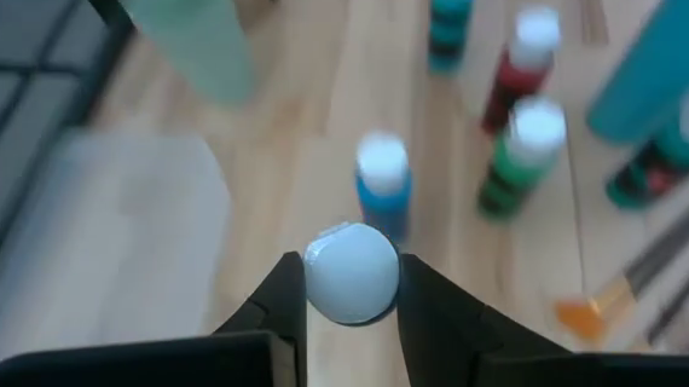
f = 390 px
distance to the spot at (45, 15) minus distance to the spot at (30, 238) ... 172.1 centimetres.
